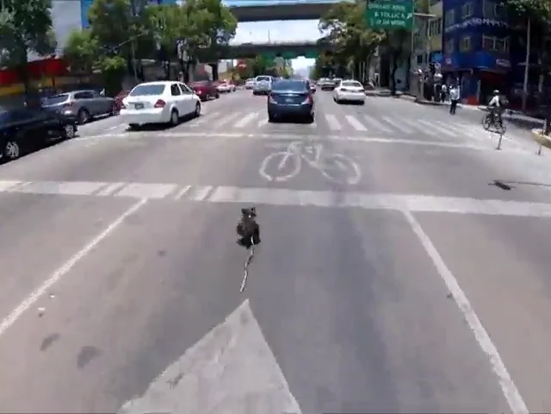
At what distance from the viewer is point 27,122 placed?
17.6 metres

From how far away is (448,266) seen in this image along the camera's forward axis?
23.5ft

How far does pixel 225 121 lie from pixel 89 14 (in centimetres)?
2090

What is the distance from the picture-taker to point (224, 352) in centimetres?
479

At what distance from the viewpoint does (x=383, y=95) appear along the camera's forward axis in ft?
193

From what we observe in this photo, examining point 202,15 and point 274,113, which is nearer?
point 274,113

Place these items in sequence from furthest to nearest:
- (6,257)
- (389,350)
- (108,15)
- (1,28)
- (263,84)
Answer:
(263,84) → (108,15) → (1,28) → (6,257) → (389,350)

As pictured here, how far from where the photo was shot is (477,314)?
225 inches

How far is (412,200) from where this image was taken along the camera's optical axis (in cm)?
1064

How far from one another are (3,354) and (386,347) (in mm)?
3051

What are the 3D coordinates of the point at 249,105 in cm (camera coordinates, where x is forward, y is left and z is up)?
(3642, 148, 571)

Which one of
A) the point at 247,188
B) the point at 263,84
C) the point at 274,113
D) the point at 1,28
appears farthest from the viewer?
the point at 263,84

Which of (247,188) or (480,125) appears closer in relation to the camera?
(247,188)

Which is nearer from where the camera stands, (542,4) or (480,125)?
(480,125)

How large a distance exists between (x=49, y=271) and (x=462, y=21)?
45166 millimetres

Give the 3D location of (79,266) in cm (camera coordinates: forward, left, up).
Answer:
(724, 221, -66)

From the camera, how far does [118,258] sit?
753 centimetres

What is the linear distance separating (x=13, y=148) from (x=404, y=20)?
26.2 metres

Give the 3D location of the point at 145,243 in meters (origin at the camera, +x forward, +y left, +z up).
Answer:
(8.11, 1.63, -0.46)

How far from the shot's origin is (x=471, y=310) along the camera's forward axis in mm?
5810

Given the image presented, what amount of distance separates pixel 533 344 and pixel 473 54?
43.3 m

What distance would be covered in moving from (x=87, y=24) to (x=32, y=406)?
53755 millimetres

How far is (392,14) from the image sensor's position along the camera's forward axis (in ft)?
120
